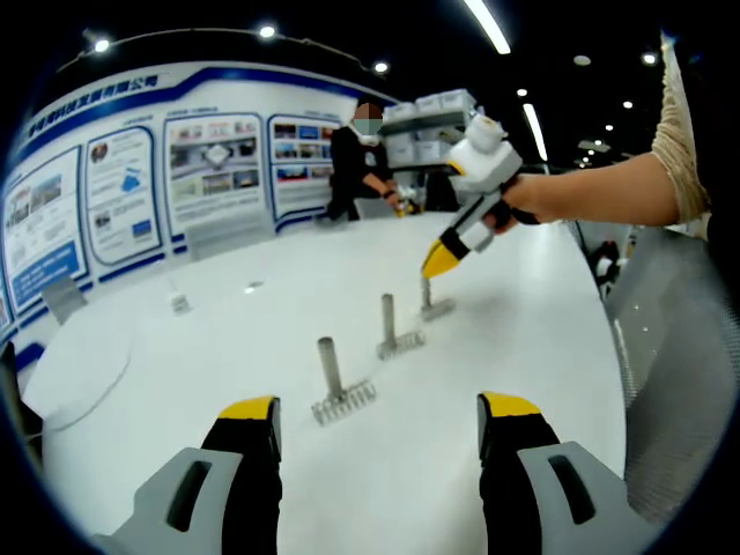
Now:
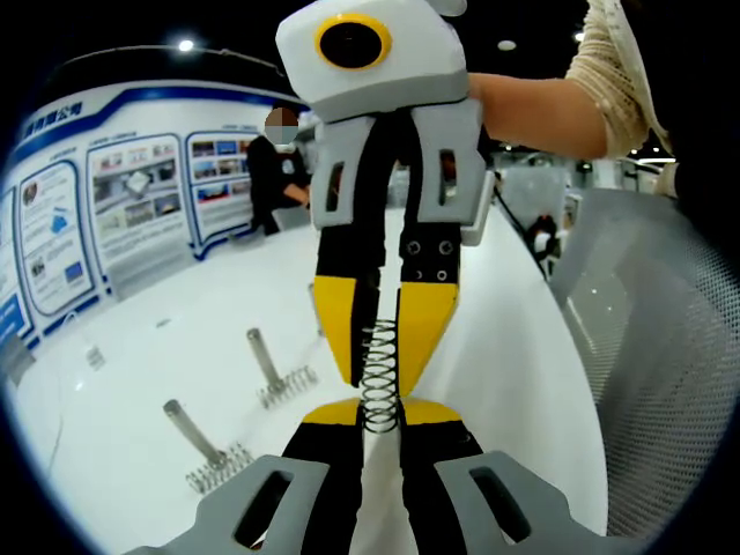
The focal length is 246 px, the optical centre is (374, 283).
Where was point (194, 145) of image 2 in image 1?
[276, 126]
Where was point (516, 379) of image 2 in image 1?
[569, 365]
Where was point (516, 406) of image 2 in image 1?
[567, 382]
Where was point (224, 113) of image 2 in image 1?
[307, 100]
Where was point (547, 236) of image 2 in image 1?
[609, 262]
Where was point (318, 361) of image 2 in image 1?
[422, 330]
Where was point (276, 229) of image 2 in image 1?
[357, 216]
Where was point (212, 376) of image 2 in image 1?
[323, 332]
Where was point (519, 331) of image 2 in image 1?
[575, 333]
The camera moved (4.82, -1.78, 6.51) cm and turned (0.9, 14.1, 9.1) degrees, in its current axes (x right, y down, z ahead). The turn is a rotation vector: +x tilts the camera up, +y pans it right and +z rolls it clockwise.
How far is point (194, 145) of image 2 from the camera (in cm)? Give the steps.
Same point in image 1: (276, 126)
Lens distortion: too large to triangulate
Depth by eye ≈ 150.9 cm
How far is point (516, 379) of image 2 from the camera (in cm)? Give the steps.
Same point in image 1: (569, 365)
Lens distortion: too large to triangulate
Depth by eye ≈ 15.8 cm
